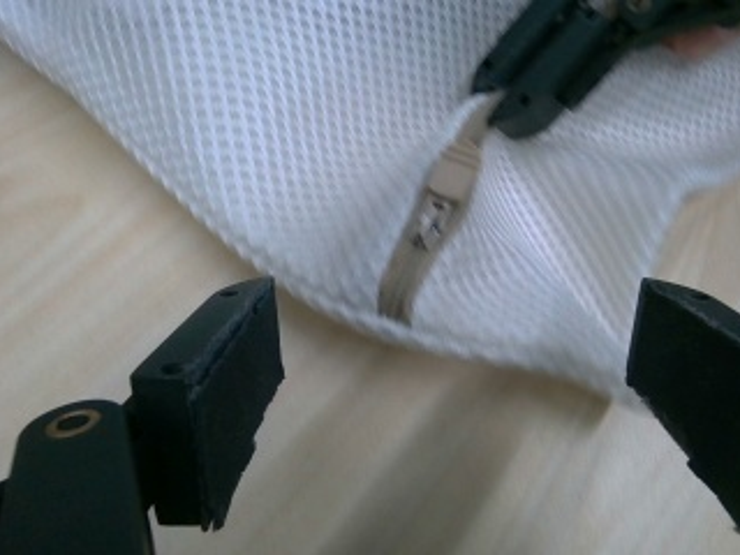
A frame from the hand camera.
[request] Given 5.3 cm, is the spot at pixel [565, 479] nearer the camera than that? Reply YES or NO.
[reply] NO.
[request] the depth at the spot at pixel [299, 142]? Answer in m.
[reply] 0.152
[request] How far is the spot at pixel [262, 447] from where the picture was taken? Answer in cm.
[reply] 12.7
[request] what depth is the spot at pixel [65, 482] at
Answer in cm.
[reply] 5.1
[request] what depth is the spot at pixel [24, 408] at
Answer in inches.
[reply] 5.1
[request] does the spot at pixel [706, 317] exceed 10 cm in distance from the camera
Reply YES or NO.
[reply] NO.
